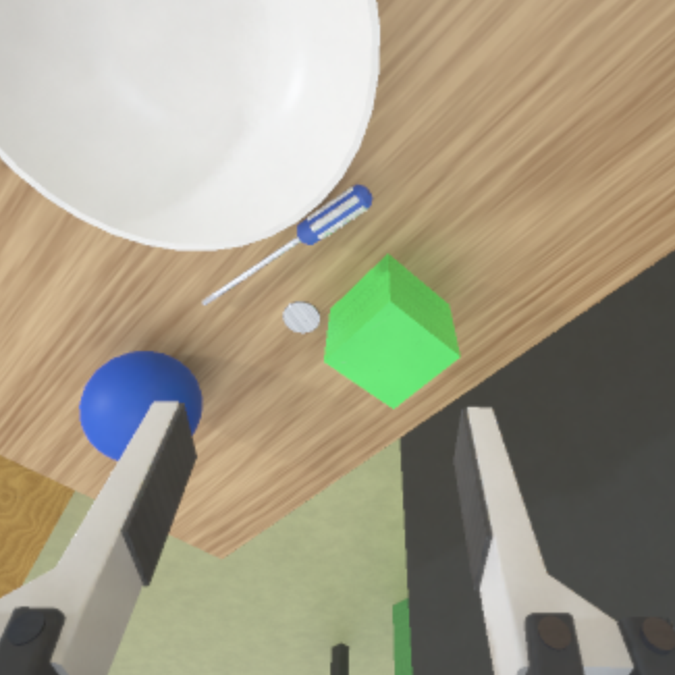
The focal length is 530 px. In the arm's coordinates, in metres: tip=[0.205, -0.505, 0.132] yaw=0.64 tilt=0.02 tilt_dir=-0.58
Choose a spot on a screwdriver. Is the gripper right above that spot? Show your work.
Screwdriver: pixel (314, 229)
Spot straight below the gripper: (351, 173)
Offset right in the image ≈ -0.019 m
Offset up in the image ≈ -0.024 m
Image right, in the arm's axes = (cos(yaw), sin(yaw)) = (cos(0.64), sin(0.64)) = (0.802, 0.597)
Image up, in the arm's axes = (-sin(yaw), cos(yaw)) = (-0.597, 0.802)
Move = offset right × image right + offset up × image up = -0.019 × (0.802, 0.597) + (-0.024) × (-0.597, 0.802) = (-0.001, -0.031) m
Goal = tip + move = (0.205, -0.505) + (-0.001, -0.031) = (0.204, -0.536) m
Distance to move = √((-0.001)² + (-0.031)²) = 0.031 m
Lined up (within 0.02 m)? 0.031 ≥ 0.02, so no
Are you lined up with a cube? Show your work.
Cube: pixel (391, 333)
Spot straight below the gripper: (351, 173)
Offset right in the image ≈ 0.021 m
Offset up in the image ≈ -0.063 m
Image right, in the arm's axes = (cos(yaw), sin(yaw)) = (cos(0.64), sin(0.64)) = (0.802, 0.597)
Image up, in the arm's axes = (-sin(yaw), cos(yaw)) = (-0.597, 0.802)
Move = offset right × image right + offset up × image up = 0.021 × (0.802, 0.597) + (-0.063) × (-0.597, 0.802) = (0.054, -0.038) m
Goal = tip + move = (0.205, -0.505) + (0.054, -0.038) = (0.259, -0.543) m
Distance to move = √(0.054² + (-0.038)²) = 0.066 m
Lined up (within 0.02 m)? 0.066 ≥ 0.02, so no
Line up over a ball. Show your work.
Ball: pixel (131, 397)
Spot straight below the gripper: (351, 173)
Offset right in the image ≈ -0.117 m
Offset up in the image ≈ -0.106 m
Image right, in the arm's axes = (cos(yaw), sin(yaw)) = (cos(0.64), sin(0.64)) = (0.802, 0.597)
Image up, in the arm's axes = (-sin(yaw), cos(yaw)) = (-0.597, 0.802)
Move = offset right × image right + offset up × image up = -0.117 × (0.802, 0.597) + (-0.106) × (-0.597, 0.802) = (-0.031, -0.155) m
Goal = tip + move = (0.205, -0.505) + (-0.031, -0.155) = (0.174, -0.660) m
Distance to move = √((-0.031)² + (-0.155)²) = 0.158 m
Already lined up (within 0.02 m)? 0.158 ≥ 0.02, so no
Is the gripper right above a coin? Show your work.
Coin: pixel (302, 316)
Spot straight below the gripper: (351, 173)
Offset right in the image ≈ -0.030 m
Offset up in the image ≈ -0.086 m
Image right, in the arm's axes = (cos(yaw), sin(yaw)) = (cos(0.64), sin(0.64)) = (0.802, 0.597)
Image up, in the arm's axes = (-sin(yaw), cos(yaw)) = (-0.597, 0.802)
Move = offset right × image right + offset up × image up = -0.030 × (0.802, 0.597) + (-0.086) × (-0.597, 0.802) = (0.027, -0.087) m
Goal = tip + move = (0.205, -0.505) + (0.027, -0.087) = (0.232, -0.592) m
Distance to move = √(0.027² + (-0.087)²) = 0.091 m
Lined up (within 0.02 m)? 0.091 ≥ 0.02, so no
